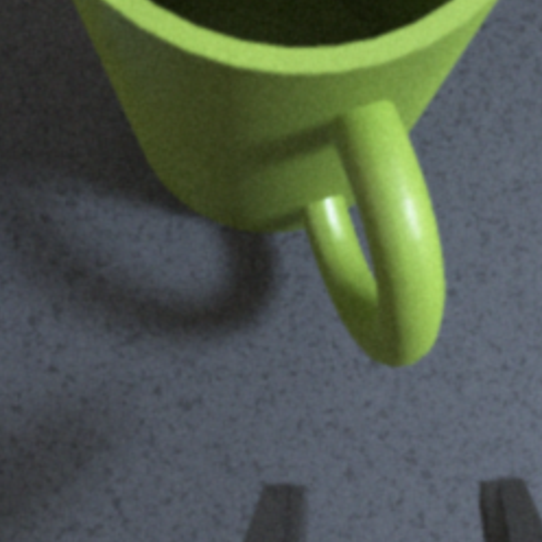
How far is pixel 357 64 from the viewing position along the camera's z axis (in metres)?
0.101

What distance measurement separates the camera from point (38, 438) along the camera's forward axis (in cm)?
20.5

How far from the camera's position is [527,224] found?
21.4 centimetres

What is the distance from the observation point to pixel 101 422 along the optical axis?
0.206 metres

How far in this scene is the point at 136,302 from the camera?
0.687ft

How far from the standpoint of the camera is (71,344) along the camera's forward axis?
0.208m
